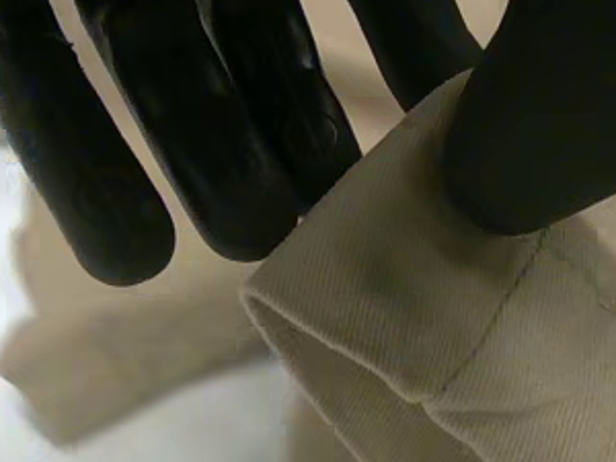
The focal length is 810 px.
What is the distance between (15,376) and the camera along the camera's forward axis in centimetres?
31.0

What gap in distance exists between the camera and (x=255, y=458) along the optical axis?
0.25m

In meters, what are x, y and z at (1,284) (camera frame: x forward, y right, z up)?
(0.357, -0.135, -0.024)

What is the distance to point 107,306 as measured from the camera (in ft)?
1.05

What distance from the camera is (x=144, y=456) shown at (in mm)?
262

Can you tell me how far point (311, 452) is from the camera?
0.24m

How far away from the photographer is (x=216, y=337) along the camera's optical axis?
28.8cm

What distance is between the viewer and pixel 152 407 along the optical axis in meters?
0.28

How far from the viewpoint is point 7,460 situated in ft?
0.92

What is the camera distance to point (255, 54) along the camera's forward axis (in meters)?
0.14
